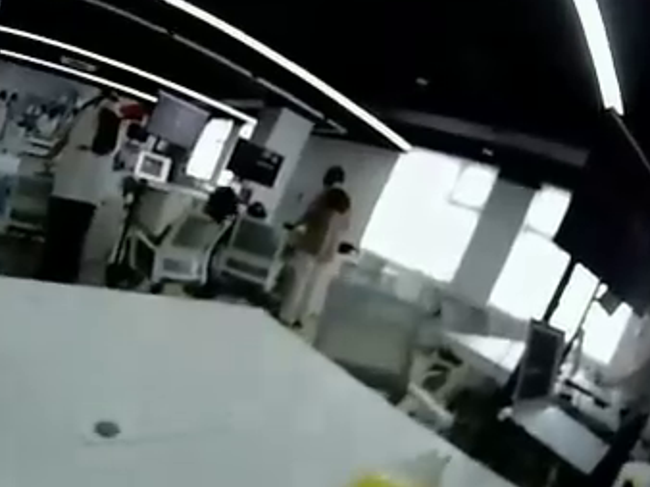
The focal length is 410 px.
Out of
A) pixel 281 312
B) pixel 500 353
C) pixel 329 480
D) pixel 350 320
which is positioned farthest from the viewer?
pixel 281 312

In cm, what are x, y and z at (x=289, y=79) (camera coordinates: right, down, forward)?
(-55.6, -222.8, 523.2)

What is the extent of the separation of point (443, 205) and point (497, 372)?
134.59 inches

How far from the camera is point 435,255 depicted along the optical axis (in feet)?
16.181

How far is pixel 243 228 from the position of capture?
3142 millimetres

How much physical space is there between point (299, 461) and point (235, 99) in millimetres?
6778

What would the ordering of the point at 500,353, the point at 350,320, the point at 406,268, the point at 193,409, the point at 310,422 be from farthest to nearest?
the point at 406,268 → the point at 500,353 → the point at 350,320 → the point at 310,422 → the point at 193,409

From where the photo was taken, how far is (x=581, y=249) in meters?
0.733

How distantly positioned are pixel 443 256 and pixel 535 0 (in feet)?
11.091

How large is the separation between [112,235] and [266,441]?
2878 mm

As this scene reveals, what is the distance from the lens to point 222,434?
22.52 inches

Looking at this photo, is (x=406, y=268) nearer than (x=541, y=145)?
No

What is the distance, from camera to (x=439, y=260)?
4882 mm

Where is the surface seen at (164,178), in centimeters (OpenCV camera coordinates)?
(-132.7, -57.0, 314.5)

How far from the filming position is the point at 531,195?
4346 millimetres

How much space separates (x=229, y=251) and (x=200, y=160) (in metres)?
3.979

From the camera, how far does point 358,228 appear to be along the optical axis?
573.4 cm

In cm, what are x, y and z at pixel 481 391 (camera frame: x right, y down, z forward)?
(85.7, 81.1, 202.1)

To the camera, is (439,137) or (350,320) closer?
(350,320)

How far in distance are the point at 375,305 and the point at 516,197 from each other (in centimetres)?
361.2

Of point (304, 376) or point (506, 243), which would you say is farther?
point (506, 243)

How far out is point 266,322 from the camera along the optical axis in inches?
47.44

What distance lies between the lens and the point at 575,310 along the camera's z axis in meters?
3.495
